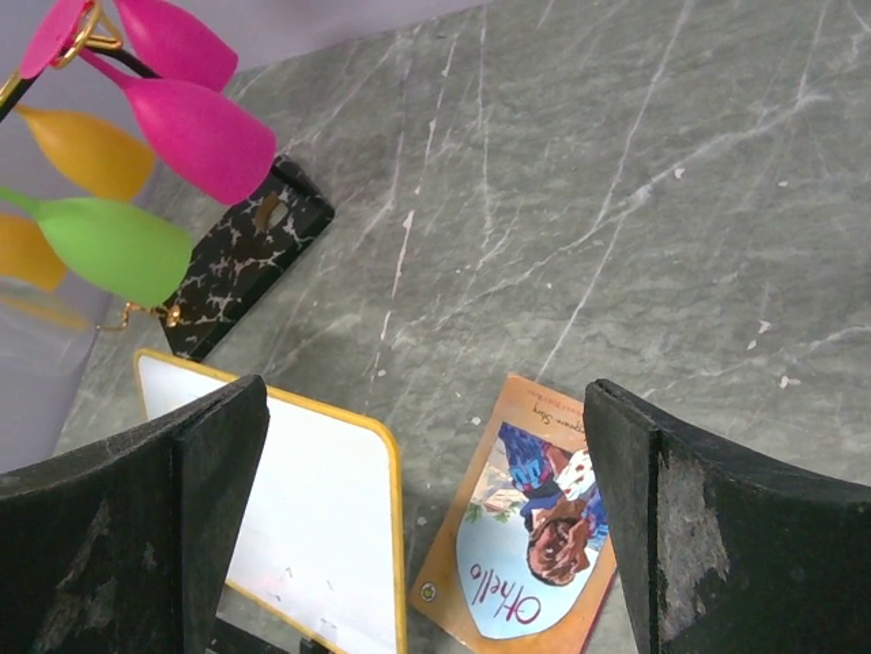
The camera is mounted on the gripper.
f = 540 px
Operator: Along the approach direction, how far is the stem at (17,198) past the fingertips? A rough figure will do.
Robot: approx. 248 mm
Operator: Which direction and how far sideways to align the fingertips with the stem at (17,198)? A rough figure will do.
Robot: left: 326 mm
